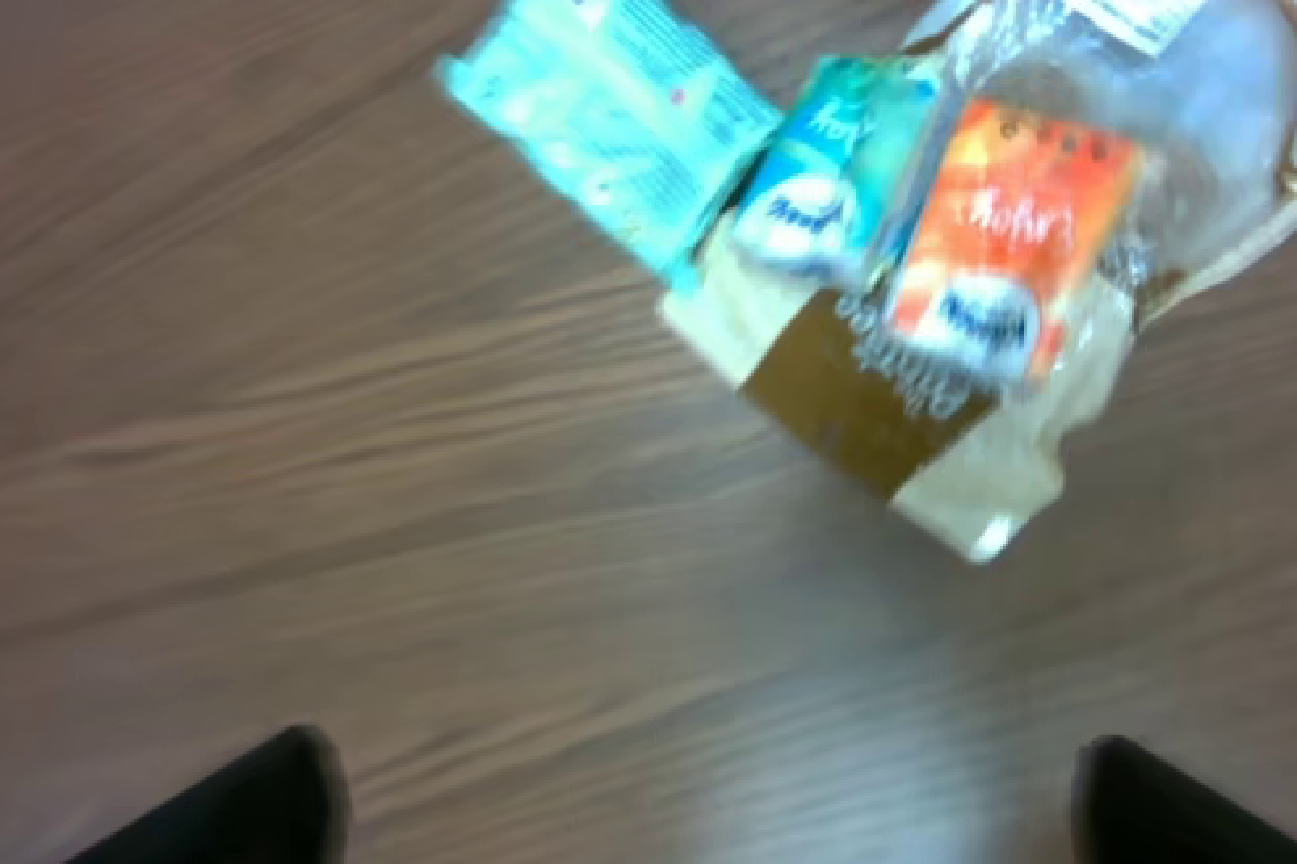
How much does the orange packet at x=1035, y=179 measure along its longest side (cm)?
7.2 cm
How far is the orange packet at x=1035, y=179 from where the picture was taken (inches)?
9.4 in
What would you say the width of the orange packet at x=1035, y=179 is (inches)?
1.9 in
